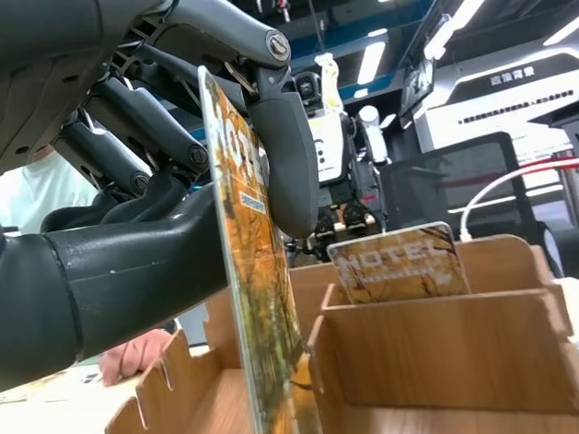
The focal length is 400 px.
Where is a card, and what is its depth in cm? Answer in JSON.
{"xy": [399, 264], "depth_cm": 20.0}
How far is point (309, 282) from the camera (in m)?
0.24
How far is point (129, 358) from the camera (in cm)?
56.2
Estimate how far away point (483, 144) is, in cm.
149.3
